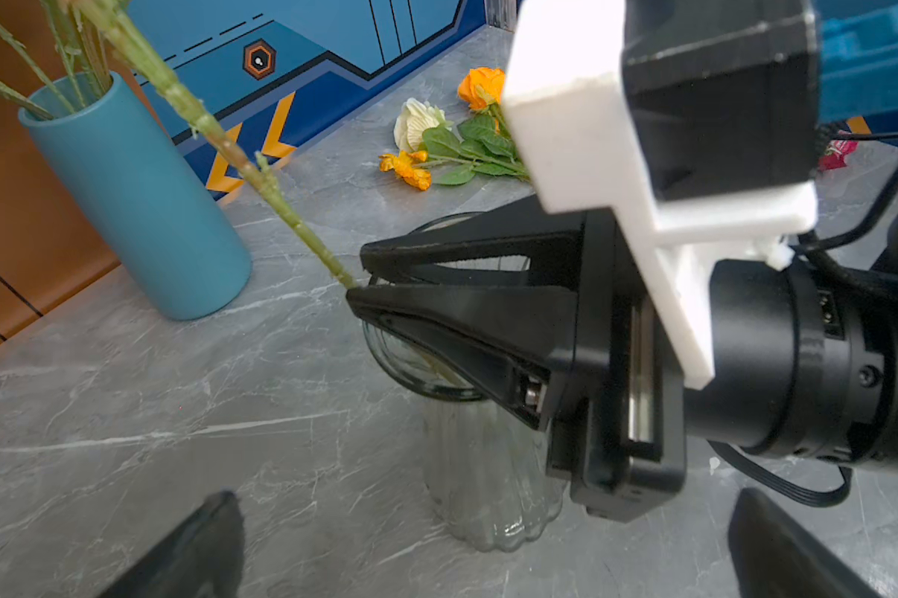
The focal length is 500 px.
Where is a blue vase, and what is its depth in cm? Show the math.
Location: (145, 202)
Edge pixels: (79, 111), (222, 306)
Size in the image = √((222 - 79)² + (306 - 111)²) = 242 px
Real size ≈ 20.4 cm
Distance = focal length × real size / size in the image = 500 × 20.4 / 242 = 42.1 cm
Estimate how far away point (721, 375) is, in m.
0.138
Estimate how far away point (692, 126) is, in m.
0.074
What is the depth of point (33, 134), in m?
0.359
